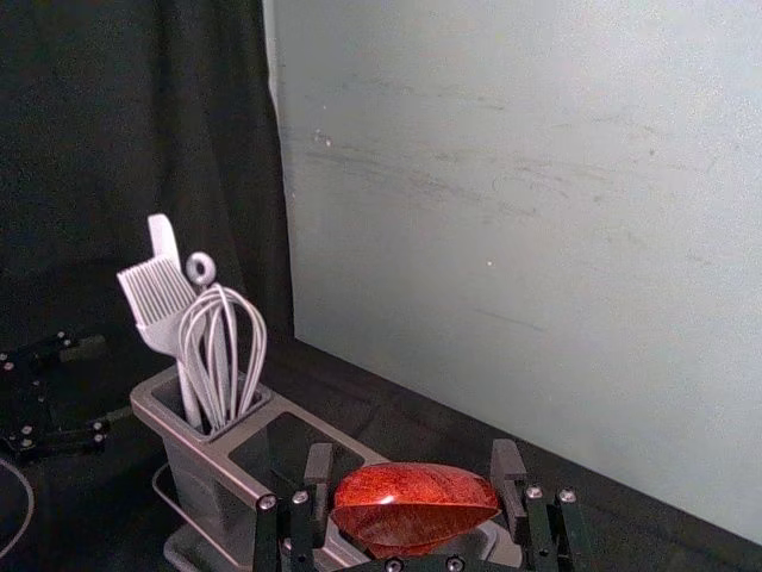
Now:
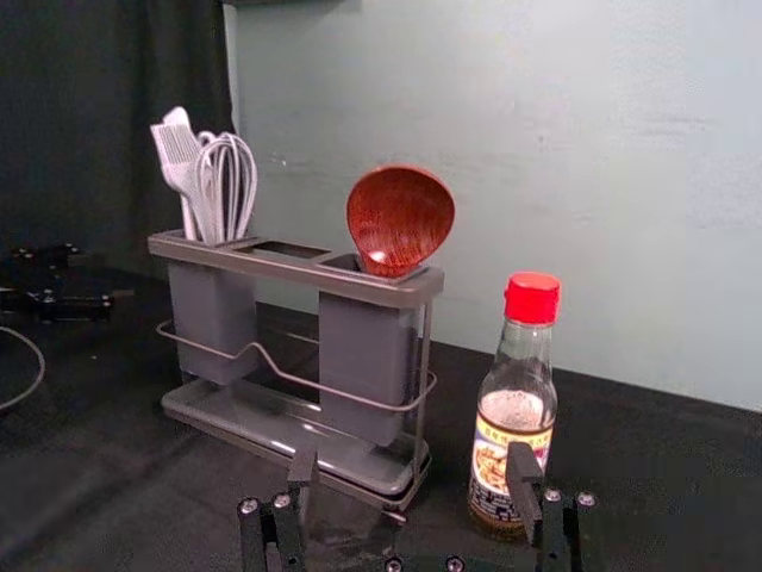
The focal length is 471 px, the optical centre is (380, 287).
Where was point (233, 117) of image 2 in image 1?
[271, 84]
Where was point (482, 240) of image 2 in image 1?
[558, 263]
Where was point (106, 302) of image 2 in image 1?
[98, 433]
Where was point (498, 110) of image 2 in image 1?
[599, 109]
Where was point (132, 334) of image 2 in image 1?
hidden
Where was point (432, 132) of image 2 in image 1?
[509, 129]
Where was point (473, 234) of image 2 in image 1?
[547, 255]
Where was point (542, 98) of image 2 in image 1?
[664, 99]
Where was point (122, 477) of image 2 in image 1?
out of view
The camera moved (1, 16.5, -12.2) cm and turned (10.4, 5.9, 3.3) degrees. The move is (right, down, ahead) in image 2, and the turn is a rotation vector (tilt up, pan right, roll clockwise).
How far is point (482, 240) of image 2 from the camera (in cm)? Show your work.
Match in image 1: (558, 263)
Lens distortion: small
Without the rotation = (558, 263) rotated by (-10.4, -5.9, -3.3) degrees = (506, 340)
Parallax in y = 340 - 240 = 100 px
Pixels from centre = 340 - 287 = 53 px
Depth = (focal length * move down - pixels from centre * move ahead) / parallax = (471 * 16.5 - 53 * (-12.2)) / 100 = (7771.5 - (-646.6)) / 100 = 8418.1 / 100 = 84.2 cm
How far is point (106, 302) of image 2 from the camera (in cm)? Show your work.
Match in image 1: (98, 433)
Lens distortion: small
Without the rotation = (98, 433) rotated by (-10.4, -5.9, -3.3) degrees = (12, 570)
Parallax in y = 570 - 302 = 268 px
Pixels from centre = 570 - 287 = 283 px
Depth = (focal length * move down - pixels from centre * move ahead) / parallax = (471 * 16.5 - 283 * (-12.2)) / 268 = (7771.5 - (-3452.6)) / 268 = 11224.1 / 268 = 41.9 cm
